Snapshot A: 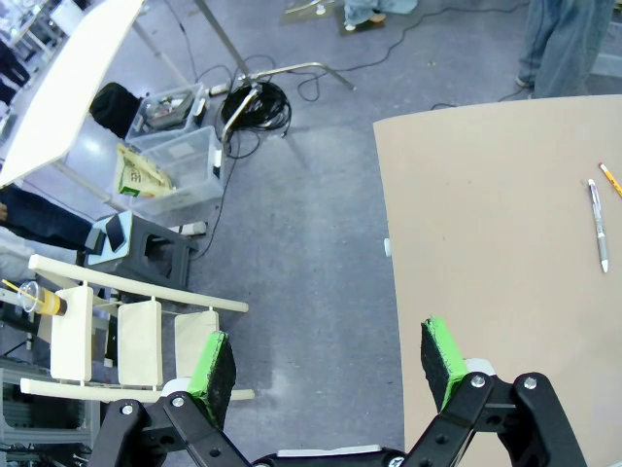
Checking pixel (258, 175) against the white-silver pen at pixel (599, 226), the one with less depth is the white-silver pen at pixel (599, 226).
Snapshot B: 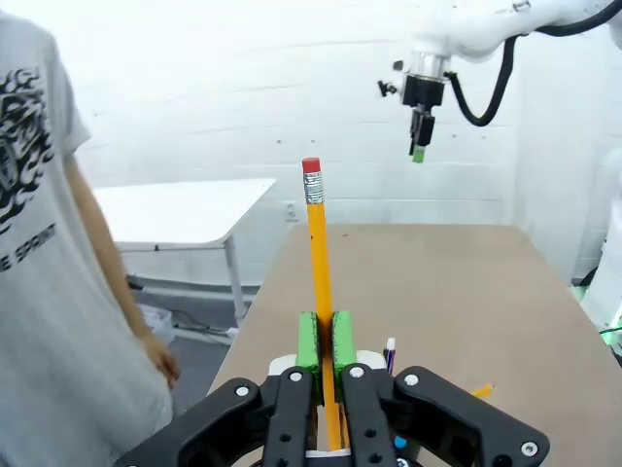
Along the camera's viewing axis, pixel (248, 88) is 1.610 meters out.
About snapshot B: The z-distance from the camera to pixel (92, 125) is 1.827 meters.
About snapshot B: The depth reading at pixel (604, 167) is 1.374 meters.
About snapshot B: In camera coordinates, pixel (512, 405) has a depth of 0.352 meters.
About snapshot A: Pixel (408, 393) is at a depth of 0.416 meters.
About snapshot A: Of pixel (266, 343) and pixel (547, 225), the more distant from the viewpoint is pixel (266, 343).
